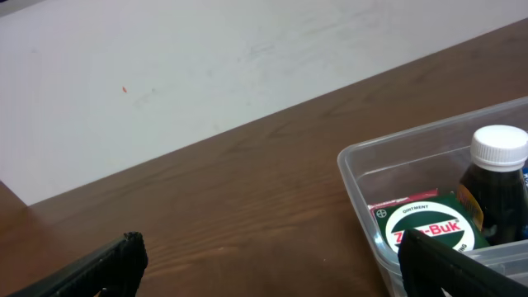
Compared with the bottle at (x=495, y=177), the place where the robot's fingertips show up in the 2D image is lower.
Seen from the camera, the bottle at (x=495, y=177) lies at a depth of 0.182 m.
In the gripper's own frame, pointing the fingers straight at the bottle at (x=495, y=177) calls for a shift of 0.159 m right and 0.026 m down.
